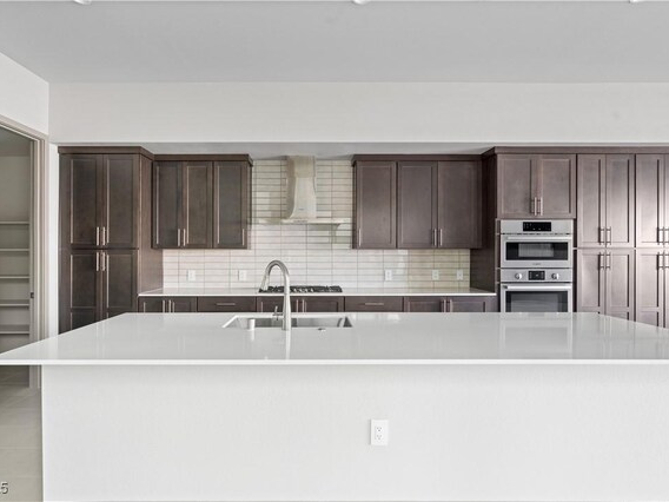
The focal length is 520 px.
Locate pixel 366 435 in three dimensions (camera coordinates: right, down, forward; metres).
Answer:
(0.14, 0.81, 2.29)

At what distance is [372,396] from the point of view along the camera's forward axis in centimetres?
229

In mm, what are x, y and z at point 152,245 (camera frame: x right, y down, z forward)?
(-1691, -49, 4788)

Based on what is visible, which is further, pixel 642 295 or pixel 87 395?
pixel 642 295

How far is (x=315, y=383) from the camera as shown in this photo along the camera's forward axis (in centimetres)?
229

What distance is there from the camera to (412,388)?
7.52 feet

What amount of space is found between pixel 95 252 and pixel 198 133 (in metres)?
1.38

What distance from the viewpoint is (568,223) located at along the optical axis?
457 centimetres

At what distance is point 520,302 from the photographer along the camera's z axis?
180 inches

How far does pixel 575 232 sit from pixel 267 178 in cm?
287

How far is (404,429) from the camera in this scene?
2294mm

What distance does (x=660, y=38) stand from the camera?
355 centimetres

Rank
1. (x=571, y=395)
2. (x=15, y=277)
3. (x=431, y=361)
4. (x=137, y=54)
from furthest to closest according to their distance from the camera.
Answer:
(x=15, y=277) → (x=137, y=54) → (x=571, y=395) → (x=431, y=361)

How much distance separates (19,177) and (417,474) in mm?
5487

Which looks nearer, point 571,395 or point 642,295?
point 571,395

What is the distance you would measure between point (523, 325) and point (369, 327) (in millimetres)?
801

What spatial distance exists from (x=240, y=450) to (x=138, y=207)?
113 inches

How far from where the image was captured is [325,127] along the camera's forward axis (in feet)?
14.4

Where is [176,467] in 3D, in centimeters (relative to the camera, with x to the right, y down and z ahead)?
(-69, 94, 225)

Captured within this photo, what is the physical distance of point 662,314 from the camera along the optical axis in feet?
15.2

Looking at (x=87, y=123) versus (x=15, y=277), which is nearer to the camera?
(x=87, y=123)

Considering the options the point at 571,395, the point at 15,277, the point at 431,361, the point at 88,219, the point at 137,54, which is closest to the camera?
the point at 431,361

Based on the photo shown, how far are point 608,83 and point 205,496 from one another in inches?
172
